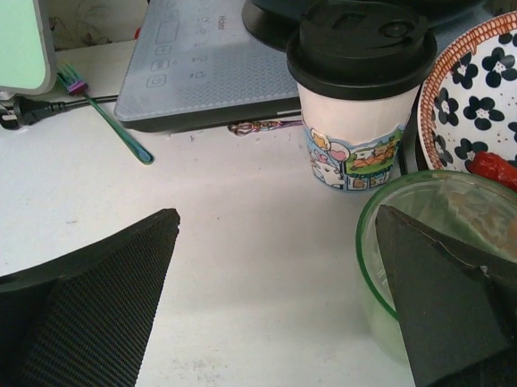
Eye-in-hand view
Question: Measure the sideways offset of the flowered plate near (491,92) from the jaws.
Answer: The arm's lateral step to align the jaws with the flowered plate is 16.5cm to the right.

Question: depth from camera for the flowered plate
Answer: The depth of the flowered plate is 25.7cm.

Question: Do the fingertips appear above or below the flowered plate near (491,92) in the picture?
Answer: In the picture, the fingertips are below the flowered plate near (491,92).

